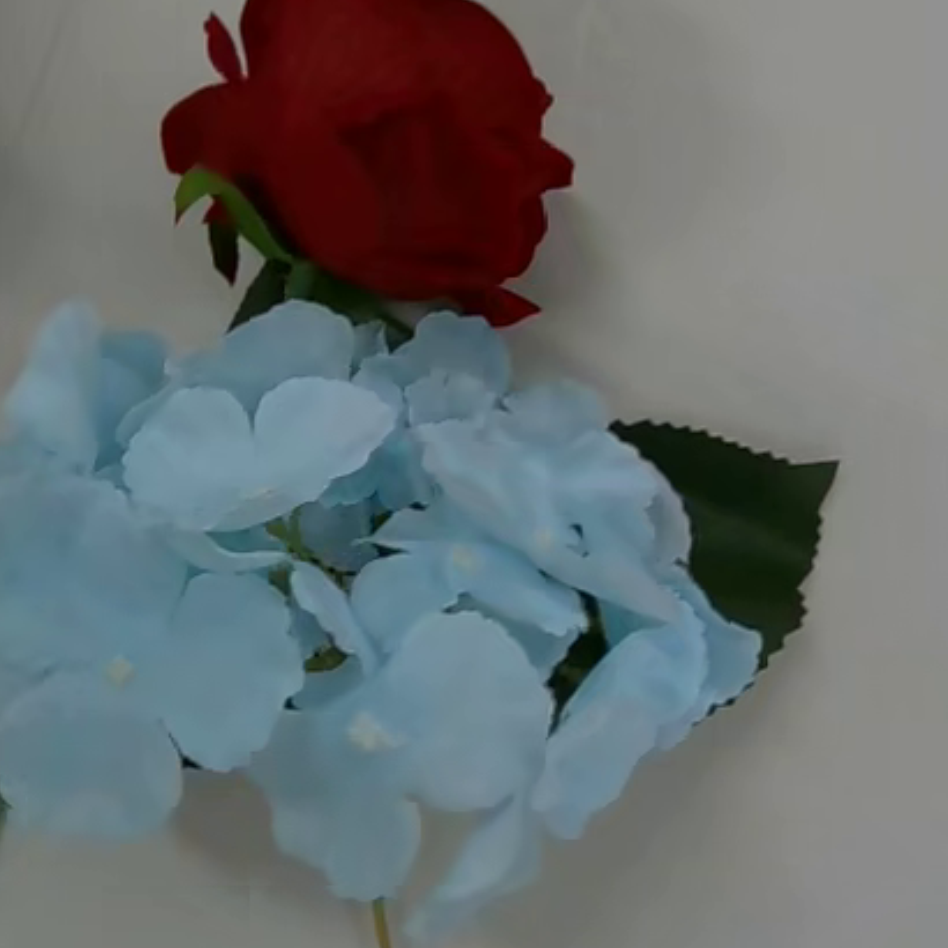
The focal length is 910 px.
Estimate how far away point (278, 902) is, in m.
0.274
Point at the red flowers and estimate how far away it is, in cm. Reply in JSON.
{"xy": [382, 114], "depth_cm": 17.8}
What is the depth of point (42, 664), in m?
0.157
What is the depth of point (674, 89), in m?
0.224
